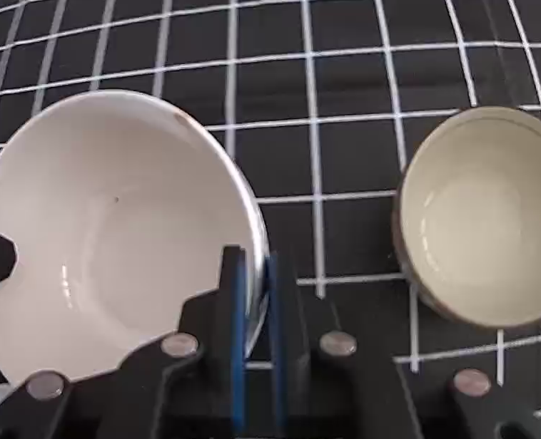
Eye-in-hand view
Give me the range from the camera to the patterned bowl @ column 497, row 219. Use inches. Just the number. 8.2
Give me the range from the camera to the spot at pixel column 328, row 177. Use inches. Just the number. 9.6
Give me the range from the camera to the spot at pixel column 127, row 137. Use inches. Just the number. 5.5
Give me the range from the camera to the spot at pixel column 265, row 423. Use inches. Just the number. 8.8
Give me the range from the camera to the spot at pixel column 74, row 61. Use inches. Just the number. 11.3
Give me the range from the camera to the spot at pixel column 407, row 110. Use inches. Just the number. 9.6
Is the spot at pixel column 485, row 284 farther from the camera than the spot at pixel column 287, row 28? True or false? false
